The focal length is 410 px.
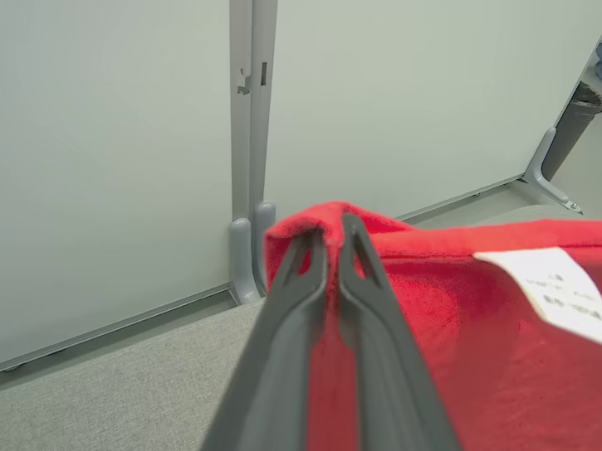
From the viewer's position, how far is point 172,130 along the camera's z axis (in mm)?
517

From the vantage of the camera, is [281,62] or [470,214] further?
[470,214]

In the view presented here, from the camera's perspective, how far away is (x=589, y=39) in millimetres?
837

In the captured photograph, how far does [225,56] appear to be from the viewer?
0.49 meters

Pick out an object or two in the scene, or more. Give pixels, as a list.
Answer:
- white label [564, 297]

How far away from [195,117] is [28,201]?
0.22m

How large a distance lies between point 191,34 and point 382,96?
13.65 inches

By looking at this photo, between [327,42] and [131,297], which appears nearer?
[327,42]

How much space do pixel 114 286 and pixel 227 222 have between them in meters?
0.20

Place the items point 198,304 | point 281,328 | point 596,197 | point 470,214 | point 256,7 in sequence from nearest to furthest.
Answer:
point 281,328 → point 256,7 → point 198,304 → point 470,214 → point 596,197

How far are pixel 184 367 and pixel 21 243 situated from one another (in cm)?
31.1

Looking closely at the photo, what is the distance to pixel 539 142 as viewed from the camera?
102.4 cm

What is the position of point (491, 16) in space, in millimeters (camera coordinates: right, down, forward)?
(332, -365, 668)

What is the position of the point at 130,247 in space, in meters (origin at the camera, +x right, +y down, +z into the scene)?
(-0.246, 0.031, 0.597)

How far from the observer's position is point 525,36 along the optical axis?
2.416ft

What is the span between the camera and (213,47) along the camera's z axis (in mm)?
476

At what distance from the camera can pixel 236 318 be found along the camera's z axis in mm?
403

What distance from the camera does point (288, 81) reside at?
57.3cm
